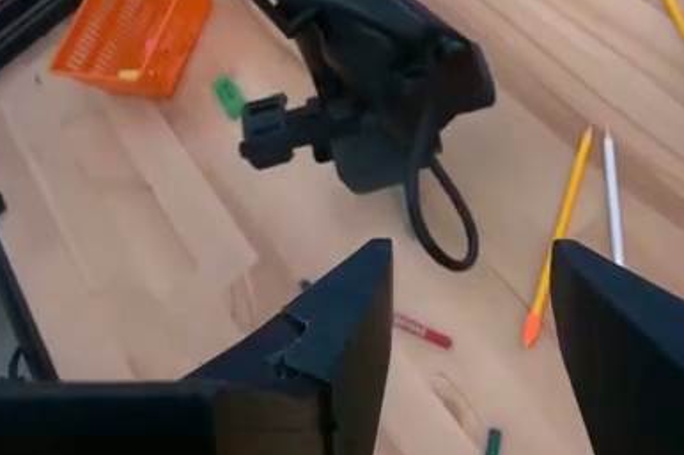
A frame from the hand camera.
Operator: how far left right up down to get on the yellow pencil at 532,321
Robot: right 0.066m; down 0.195m
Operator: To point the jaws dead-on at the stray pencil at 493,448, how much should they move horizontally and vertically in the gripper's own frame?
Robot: right 0.035m; down 0.260m
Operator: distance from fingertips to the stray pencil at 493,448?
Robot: 0.328m
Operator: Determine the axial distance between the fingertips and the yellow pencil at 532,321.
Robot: 0.248m
